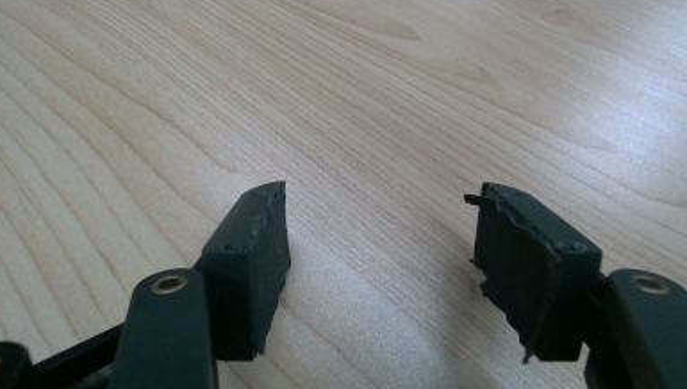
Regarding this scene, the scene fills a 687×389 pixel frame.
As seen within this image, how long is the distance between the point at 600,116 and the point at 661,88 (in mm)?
33

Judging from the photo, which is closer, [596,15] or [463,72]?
[463,72]

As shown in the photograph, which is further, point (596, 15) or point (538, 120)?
point (596, 15)

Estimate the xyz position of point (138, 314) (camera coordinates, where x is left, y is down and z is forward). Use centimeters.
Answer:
(2.9, 1.7, 5.6)

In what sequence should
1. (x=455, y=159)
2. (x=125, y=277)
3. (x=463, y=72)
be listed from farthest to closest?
1. (x=463, y=72)
2. (x=455, y=159)
3. (x=125, y=277)

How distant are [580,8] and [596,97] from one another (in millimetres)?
59

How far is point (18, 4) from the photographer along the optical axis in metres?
0.161

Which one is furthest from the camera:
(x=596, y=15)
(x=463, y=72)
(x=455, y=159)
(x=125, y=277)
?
(x=596, y=15)

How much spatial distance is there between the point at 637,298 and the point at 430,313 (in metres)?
0.050

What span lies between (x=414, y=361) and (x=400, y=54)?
113 millimetres

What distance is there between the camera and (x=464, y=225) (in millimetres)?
115

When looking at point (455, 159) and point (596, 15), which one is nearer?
point (455, 159)

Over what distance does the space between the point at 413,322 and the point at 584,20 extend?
158 millimetres

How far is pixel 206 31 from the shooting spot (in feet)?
0.513

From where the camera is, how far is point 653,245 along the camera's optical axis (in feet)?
0.367

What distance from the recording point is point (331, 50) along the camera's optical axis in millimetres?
153

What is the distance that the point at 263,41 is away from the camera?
0.154 meters

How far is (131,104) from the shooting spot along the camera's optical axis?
0.445 feet

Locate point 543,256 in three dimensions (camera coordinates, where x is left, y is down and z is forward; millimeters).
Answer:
(-36, 11, 69)

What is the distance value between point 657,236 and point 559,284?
0.240 ft

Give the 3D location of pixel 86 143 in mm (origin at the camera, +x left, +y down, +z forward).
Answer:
(84, -17, 127)

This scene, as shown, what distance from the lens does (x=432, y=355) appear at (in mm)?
96

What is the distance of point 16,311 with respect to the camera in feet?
0.327
